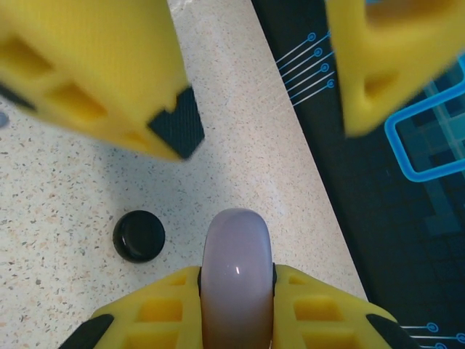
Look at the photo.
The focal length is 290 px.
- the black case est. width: 0.05 m
